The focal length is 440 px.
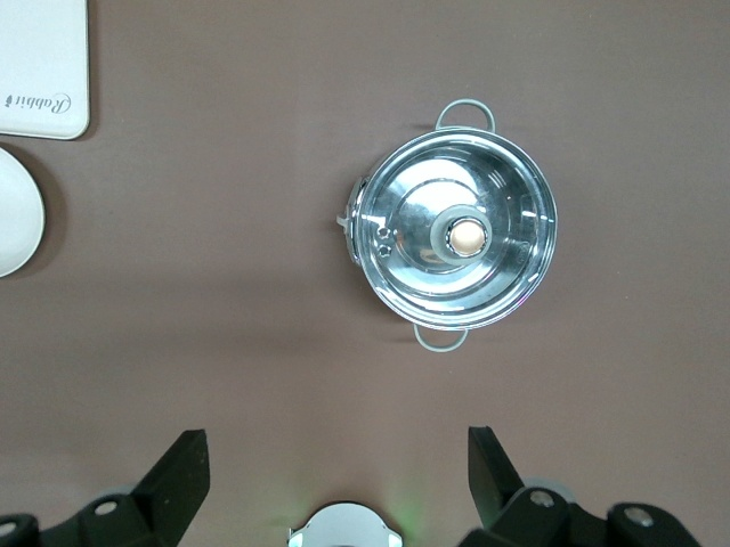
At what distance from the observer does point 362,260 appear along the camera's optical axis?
537 mm

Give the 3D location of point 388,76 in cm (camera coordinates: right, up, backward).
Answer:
(2.9, 28.0, -61.9)

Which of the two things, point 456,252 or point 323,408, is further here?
point 323,408

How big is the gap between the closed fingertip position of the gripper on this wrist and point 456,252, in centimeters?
34.7

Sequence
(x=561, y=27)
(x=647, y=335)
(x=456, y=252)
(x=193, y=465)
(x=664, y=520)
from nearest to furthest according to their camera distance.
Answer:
(x=664, y=520) < (x=193, y=465) < (x=456, y=252) < (x=561, y=27) < (x=647, y=335)

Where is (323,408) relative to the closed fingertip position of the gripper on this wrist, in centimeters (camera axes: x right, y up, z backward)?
(-6.0, -15.3, -53.9)

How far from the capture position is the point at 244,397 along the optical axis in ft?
2.28

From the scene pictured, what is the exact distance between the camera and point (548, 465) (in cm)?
73.3

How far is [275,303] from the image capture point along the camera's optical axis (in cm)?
67.1

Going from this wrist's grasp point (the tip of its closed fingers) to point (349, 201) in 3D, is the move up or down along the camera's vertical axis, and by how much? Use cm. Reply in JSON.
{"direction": "up", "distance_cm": 15.9}

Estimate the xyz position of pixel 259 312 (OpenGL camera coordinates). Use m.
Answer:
(-0.165, -0.057, -0.672)

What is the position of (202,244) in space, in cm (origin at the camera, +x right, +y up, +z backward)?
(-24.4, 4.6, -65.1)

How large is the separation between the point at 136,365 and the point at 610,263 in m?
0.75

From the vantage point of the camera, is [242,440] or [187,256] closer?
[187,256]

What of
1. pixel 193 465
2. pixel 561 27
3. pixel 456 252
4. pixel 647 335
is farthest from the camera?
pixel 647 335

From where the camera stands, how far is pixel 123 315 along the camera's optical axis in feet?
2.19

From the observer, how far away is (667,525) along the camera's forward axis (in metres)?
0.09

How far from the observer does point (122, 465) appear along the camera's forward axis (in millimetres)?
707

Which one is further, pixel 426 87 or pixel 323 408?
pixel 323 408

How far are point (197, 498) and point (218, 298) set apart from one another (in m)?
0.56

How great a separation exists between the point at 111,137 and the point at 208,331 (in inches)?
12.22

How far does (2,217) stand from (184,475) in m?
0.70

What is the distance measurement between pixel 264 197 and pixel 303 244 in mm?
89

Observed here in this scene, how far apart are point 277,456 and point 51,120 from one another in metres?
0.60

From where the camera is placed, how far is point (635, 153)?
0.65 metres

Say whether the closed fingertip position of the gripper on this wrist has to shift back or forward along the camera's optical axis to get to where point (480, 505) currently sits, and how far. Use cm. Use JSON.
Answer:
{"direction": "back", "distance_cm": 3.0}

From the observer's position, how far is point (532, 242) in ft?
1.84
